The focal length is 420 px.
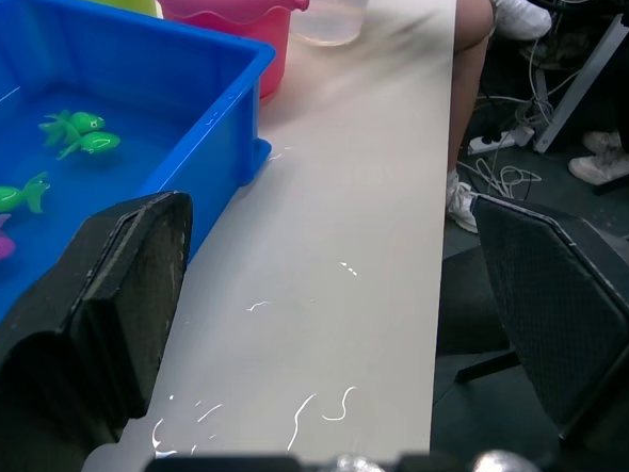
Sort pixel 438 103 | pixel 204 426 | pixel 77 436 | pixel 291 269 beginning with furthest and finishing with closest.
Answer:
pixel 438 103 > pixel 291 269 > pixel 204 426 > pixel 77 436

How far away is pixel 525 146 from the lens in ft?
4.21

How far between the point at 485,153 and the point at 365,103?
40.61 inches

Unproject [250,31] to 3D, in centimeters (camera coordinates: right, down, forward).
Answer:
(-4.4, -13.8, 27.6)

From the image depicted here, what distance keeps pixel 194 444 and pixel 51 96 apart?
25.9 centimetres

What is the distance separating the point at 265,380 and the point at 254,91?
0.15 meters

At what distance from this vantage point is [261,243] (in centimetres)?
25.4

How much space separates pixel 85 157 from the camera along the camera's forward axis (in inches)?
10.40

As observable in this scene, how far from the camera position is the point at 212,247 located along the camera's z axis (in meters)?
0.24

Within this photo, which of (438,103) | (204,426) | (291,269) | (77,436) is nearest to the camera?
(77,436)

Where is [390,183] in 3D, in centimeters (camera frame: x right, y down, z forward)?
(5.4, -3.8, 30.1)

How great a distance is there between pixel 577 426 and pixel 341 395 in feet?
0.47

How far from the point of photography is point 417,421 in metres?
0.20

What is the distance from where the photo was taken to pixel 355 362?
211mm

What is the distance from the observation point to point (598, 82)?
1095 mm

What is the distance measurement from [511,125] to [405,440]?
1259 millimetres

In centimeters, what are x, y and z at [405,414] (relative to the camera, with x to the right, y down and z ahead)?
(4.2, 8.3, 19.6)

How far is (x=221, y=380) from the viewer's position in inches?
7.79

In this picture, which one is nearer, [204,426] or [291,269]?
[204,426]

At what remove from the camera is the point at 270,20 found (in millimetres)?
280

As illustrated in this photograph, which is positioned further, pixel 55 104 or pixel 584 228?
pixel 55 104

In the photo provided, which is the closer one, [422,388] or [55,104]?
[422,388]

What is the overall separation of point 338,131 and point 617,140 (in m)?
1.25
